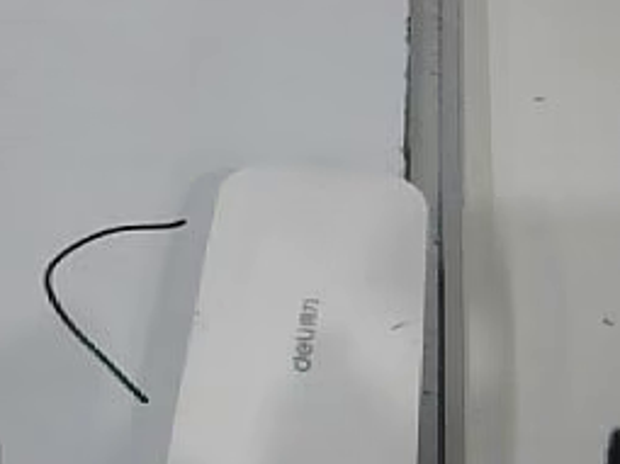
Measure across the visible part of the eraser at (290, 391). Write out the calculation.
Actual span ≈ 6.0 cm
Edges: (181, 381), (418, 403)
Span in the image = sqrt((418 - 181)^2 + (403 - 381)^2) = 238 px
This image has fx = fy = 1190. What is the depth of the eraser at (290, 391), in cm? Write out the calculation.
Distance = focal length * actual span / span in the image = 1190 * 6.0 / 238 = 30.0 cm
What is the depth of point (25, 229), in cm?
36.8
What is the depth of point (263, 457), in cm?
29.1
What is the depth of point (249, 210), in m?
0.335
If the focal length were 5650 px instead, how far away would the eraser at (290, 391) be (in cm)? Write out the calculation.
Distance = focal length * actual span / span in the image = 5650 * 6.0 / 238 = 142.4 cm
